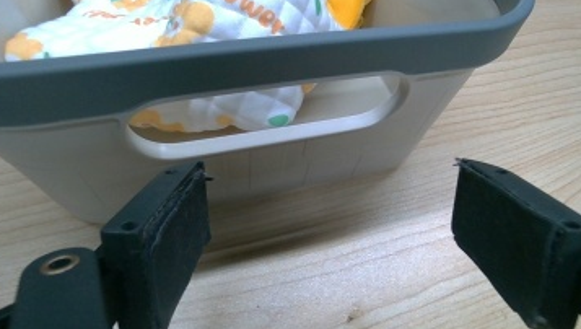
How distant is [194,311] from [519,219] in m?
0.11

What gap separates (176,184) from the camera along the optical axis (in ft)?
0.27

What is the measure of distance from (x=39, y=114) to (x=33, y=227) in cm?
9.0

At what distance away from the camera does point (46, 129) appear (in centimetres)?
8.9

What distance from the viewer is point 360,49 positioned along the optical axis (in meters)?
0.09

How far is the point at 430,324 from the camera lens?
14.0cm

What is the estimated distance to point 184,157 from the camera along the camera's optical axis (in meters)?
0.10

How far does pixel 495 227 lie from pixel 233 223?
0.10 metres

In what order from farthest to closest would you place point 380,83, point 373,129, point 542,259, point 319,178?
point 380,83, point 319,178, point 373,129, point 542,259

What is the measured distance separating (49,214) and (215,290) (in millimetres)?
79

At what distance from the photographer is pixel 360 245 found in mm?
156

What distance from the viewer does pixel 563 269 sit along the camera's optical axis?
0.07 m

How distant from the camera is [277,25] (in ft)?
0.41

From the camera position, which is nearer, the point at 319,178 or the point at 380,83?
the point at 319,178

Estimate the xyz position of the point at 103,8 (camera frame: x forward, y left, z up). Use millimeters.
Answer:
(171, 91, 76)

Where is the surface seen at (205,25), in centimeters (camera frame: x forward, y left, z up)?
(12.2, 2.9, 4.8)

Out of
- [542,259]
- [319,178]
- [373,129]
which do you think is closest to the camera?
[542,259]

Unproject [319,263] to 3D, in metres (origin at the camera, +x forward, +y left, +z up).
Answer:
(0.150, -0.012, -0.042)

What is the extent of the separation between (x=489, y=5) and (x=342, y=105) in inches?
3.35

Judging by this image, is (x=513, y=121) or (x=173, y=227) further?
(x=513, y=121)

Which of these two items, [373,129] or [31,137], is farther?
[373,129]

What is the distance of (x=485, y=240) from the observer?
3.34 inches

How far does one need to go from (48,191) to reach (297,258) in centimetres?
9.7
